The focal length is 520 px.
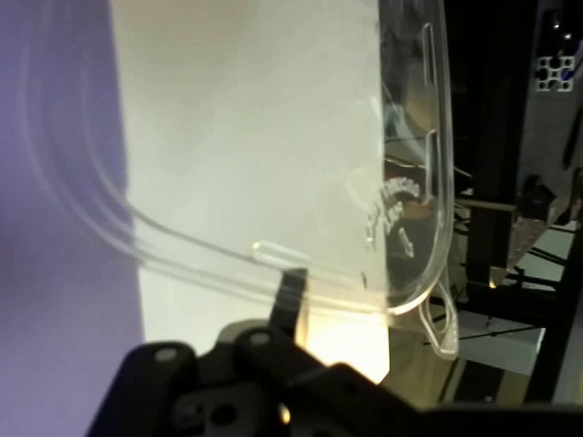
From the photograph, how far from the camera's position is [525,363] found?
275.9 cm

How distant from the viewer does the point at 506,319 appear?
2.598m

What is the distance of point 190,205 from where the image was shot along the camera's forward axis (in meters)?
0.209

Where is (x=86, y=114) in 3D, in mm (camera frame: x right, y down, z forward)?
(-62, -32, 170)

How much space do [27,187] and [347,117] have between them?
18.1cm

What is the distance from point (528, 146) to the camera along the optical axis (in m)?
0.462

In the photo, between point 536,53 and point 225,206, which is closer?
point 225,206

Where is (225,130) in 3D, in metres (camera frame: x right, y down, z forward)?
(-0.026, -0.036, 0.219)

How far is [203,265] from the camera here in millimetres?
220

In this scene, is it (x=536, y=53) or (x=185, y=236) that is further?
(x=536, y=53)

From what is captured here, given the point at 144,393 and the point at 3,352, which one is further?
the point at 3,352

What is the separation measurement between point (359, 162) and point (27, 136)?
0.195 m

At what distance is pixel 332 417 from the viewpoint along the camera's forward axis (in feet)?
0.276

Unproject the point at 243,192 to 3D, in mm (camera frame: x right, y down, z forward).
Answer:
(-20, -11, 233)

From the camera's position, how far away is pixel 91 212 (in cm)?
17.6

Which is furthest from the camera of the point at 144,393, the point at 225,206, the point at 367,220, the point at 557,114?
the point at 557,114

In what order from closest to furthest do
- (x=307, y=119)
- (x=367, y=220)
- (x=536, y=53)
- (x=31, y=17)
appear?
1. (x=31, y=17)
2. (x=307, y=119)
3. (x=367, y=220)
4. (x=536, y=53)

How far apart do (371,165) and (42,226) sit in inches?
8.18

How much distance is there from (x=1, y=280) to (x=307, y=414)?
4.22 inches

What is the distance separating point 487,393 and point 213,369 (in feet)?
10.526

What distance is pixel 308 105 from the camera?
0.865ft

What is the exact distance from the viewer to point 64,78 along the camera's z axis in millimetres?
163

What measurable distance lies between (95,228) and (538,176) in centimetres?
47.0
